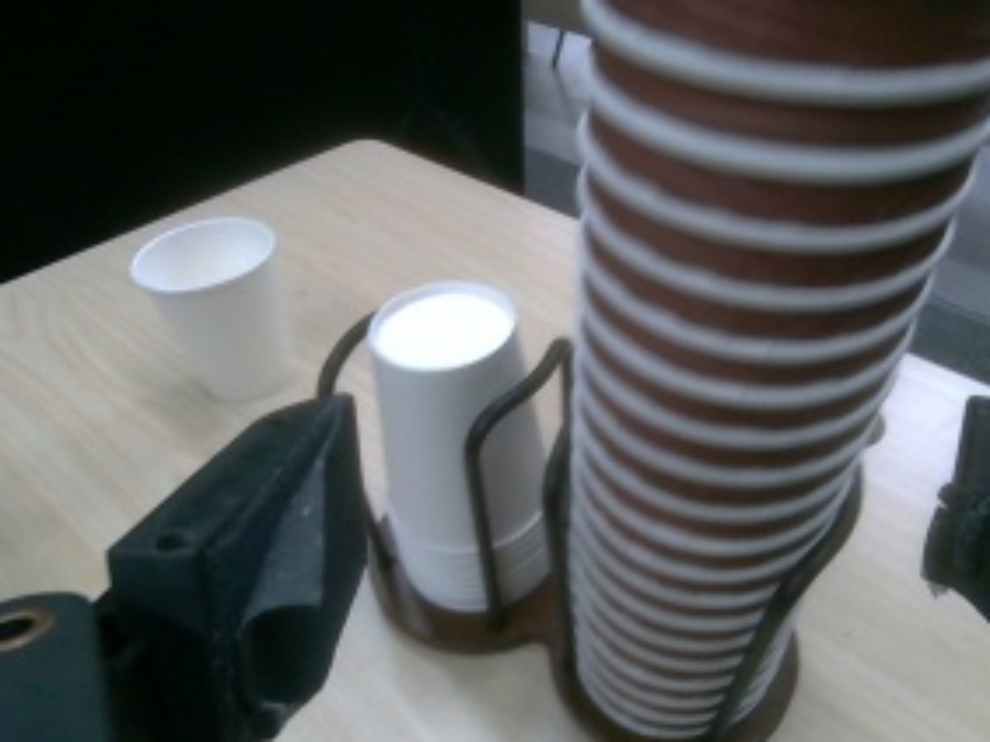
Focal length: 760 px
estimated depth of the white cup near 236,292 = 0.413 metres
